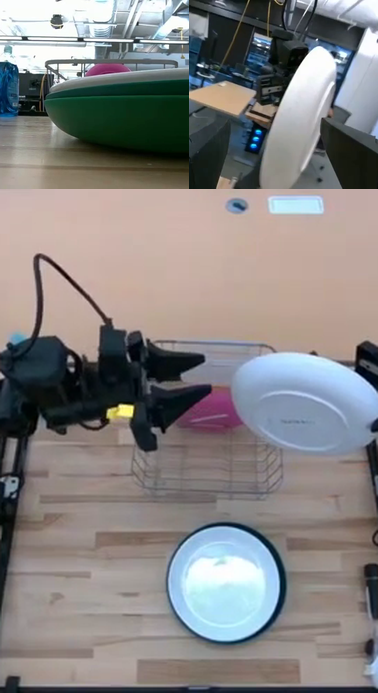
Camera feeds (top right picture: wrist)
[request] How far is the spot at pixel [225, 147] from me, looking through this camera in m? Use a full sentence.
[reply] The z-distance from the camera to the spot at pixel [225, 147] is 0.09 metres.
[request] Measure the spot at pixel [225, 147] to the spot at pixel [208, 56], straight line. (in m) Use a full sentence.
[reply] Measured point to point, the spot at pixel [225, 147] and the spot at pixel [208, 56] are 4.01 metres apart.
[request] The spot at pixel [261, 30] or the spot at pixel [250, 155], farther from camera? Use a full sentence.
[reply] Between the spot at pixel [261, 30] and the spot at pixel [250, 155], the more distant from the lens is the spot at pixel [261, 30].
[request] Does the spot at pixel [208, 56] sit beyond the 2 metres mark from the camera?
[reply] yes
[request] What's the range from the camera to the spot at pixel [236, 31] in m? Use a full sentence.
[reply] From the viewpoint of this photo, the spot at pixel [236, 31] is 4.03 metres away.
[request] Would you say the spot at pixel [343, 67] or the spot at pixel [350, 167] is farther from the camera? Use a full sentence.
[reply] Of the two, the spot at pixel [343, 67] and the spot at pixel [350, 167], the farther is the spot at pixel [343, 67].
